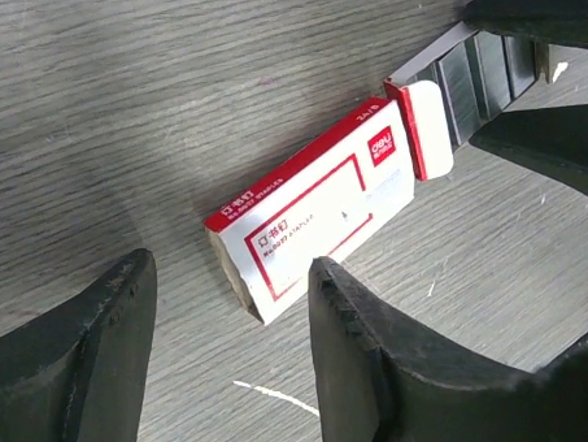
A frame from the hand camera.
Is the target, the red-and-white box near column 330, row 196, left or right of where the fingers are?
right
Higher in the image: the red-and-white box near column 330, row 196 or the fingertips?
the red-and-white box near column 330, row 196
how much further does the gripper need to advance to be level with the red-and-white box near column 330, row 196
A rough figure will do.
1 in
